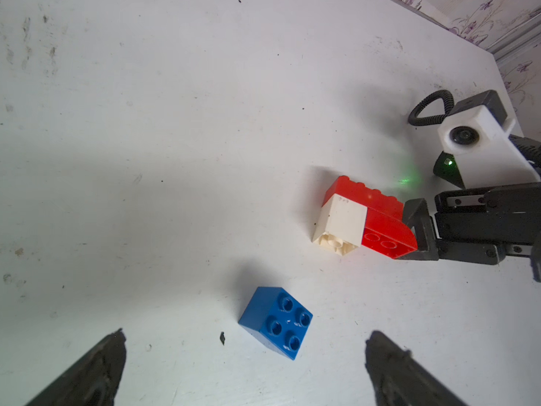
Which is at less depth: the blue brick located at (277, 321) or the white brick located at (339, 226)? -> The blue brick is closest.
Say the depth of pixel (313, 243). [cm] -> The depth is 24.6 centimetres.
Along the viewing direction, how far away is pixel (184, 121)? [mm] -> Roughly 214 millimetres.
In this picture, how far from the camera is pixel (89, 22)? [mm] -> It's roughly 195 millimetres from the lens.
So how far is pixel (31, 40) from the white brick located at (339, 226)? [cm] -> ~28.4 centimetres
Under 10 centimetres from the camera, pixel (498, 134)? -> Nope.
